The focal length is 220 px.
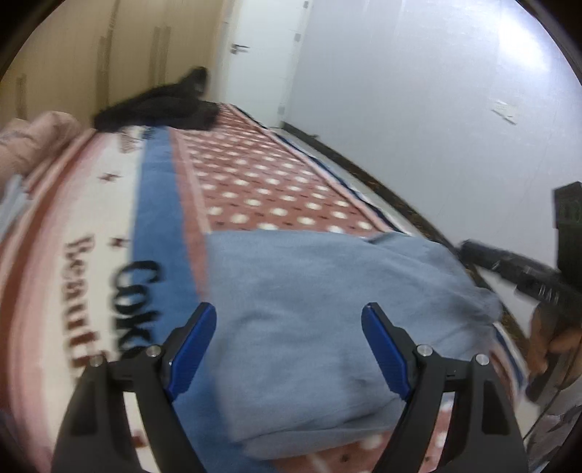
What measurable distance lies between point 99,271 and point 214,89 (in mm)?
2382

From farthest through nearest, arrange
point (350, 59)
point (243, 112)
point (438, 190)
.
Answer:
point (350, 59) → point (438, 190) → point (243, 112)

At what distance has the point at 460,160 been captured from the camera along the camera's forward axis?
1006mm

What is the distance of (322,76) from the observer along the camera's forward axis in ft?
5.70

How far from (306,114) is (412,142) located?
129.3 centimetres

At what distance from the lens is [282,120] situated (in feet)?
8.20

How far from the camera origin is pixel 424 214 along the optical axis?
135.7 cm

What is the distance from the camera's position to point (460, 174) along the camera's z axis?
103.7 centimetres

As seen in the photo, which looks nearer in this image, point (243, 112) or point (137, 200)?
point (137, 200)

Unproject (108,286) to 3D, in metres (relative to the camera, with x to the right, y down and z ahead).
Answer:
(-0.200, 0.046, 0.184)

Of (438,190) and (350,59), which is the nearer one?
(438,190)

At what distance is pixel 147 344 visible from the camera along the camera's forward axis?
0.16 metres

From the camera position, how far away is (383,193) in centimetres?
159.3

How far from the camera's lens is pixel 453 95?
86.3 centimetres

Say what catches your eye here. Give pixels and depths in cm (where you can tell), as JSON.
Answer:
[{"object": "black garment", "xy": [164, 109], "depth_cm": 54.6}, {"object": "pink quilt", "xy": [29, 138]}, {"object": "patterned bed blanket", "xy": [255, 182], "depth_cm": 37.8}, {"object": "grey-blue pants", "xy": [320, 313]}]

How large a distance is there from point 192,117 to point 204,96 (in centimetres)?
10.5

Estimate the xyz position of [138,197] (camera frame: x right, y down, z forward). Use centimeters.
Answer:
(-24.8, -7.7, 29.9)

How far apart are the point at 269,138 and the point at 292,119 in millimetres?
2134
